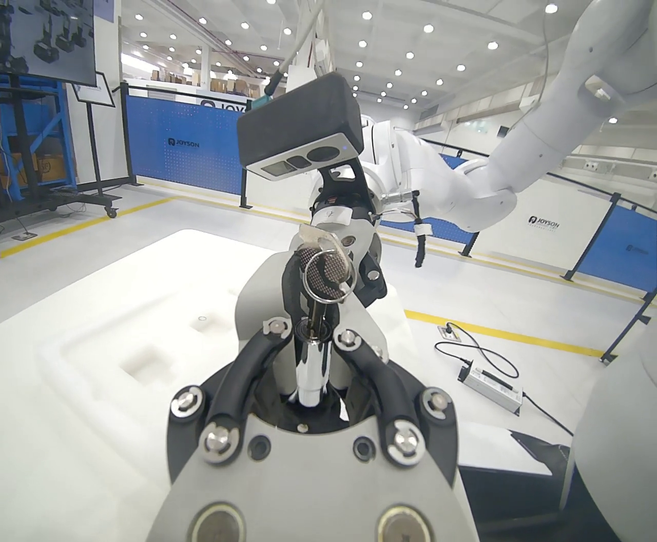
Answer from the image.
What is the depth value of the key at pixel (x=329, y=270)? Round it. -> 10 centimetres
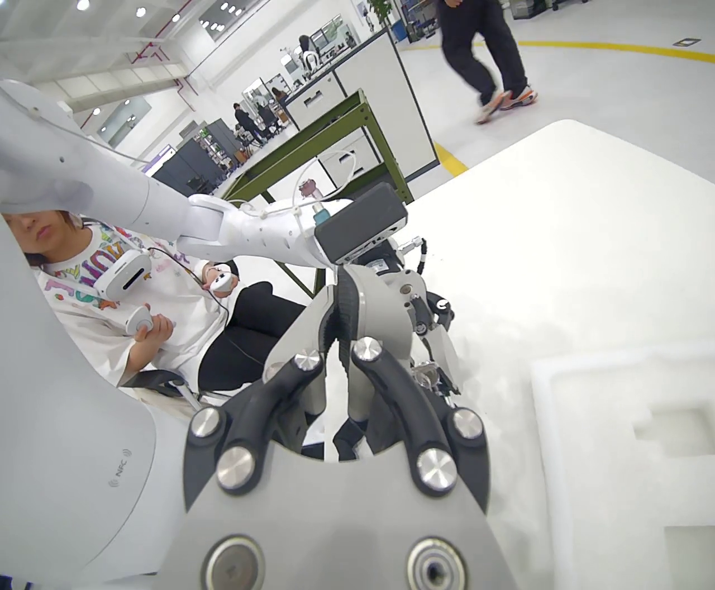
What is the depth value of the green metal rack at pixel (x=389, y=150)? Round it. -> 94 centimetres
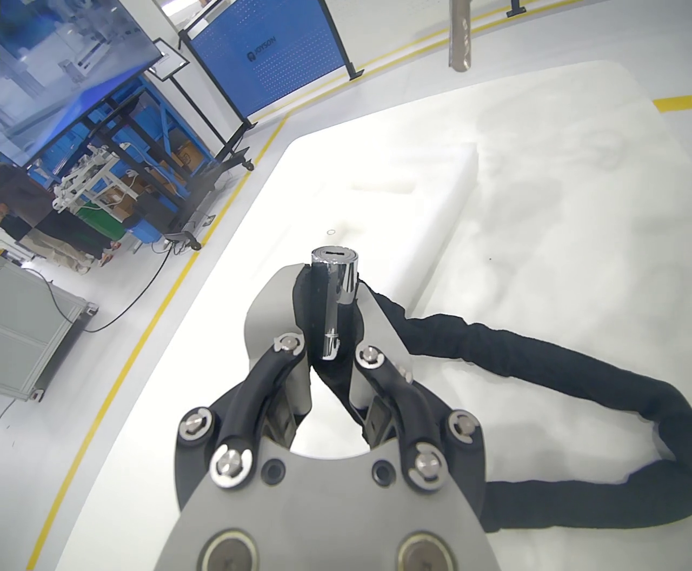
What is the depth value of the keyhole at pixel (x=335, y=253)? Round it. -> 11 centimetres
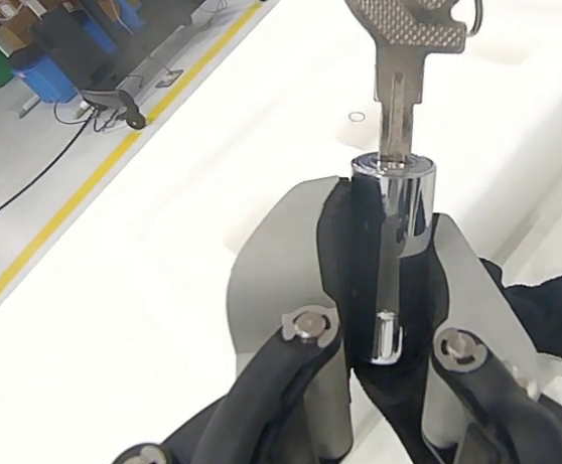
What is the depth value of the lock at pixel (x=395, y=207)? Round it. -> 11 centimetres
